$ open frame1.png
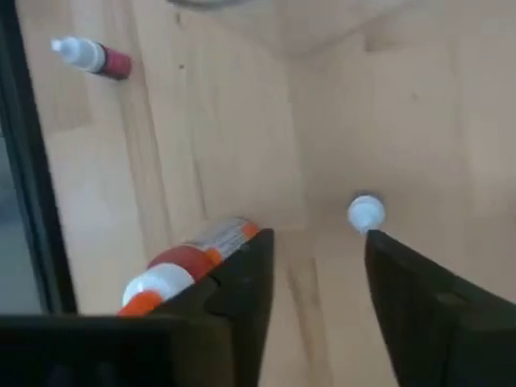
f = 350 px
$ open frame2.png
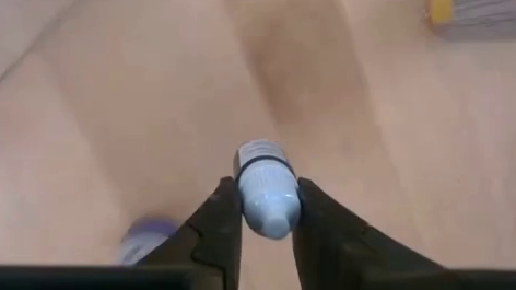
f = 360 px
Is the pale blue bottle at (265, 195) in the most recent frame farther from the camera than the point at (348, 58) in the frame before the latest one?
No
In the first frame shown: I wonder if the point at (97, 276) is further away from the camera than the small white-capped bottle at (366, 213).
Yes
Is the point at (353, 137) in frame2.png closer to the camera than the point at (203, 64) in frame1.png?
Yes
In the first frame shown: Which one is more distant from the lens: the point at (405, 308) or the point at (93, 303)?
The point at (93, 303)
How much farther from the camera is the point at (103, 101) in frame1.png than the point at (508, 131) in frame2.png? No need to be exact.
6 centimeters
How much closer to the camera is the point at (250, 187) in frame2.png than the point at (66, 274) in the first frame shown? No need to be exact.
17 centimeters
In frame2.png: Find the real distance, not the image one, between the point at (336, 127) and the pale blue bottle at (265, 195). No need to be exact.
10 centimeters
